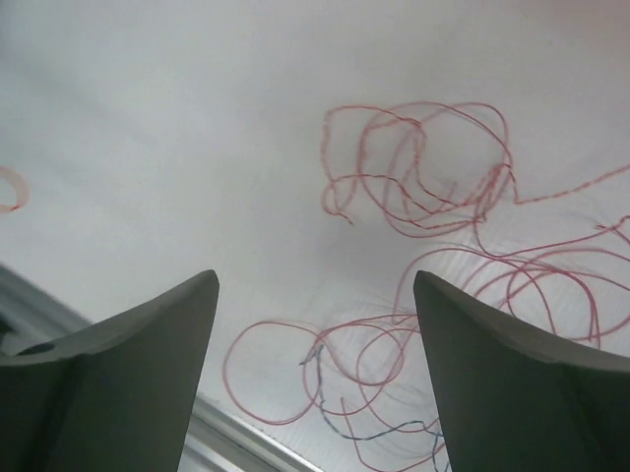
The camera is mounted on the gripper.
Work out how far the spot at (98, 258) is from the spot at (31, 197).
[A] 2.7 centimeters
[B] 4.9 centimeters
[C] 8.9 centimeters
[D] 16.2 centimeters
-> C
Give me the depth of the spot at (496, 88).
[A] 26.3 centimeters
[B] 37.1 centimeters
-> A
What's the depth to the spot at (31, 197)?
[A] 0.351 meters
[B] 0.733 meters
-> A
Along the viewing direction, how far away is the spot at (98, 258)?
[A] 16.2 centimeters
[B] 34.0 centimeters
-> B
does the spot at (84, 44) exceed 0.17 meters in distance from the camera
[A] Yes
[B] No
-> A
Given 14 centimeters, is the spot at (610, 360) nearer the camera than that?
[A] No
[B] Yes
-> B
